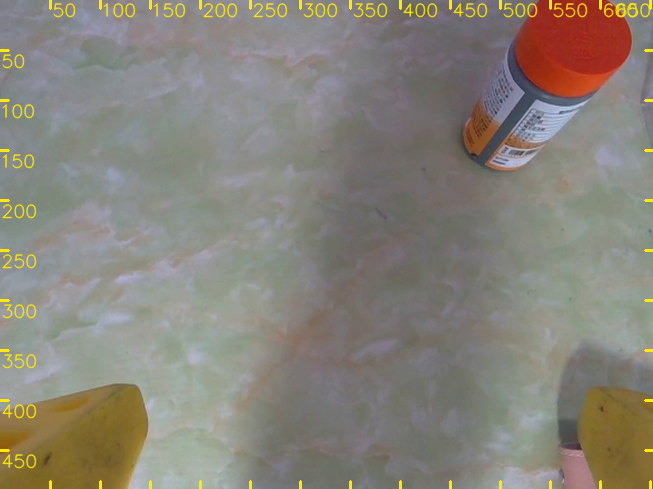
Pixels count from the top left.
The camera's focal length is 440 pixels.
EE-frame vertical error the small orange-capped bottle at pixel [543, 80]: 0.038 metres up
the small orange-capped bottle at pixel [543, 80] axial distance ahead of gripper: 0.161 metres
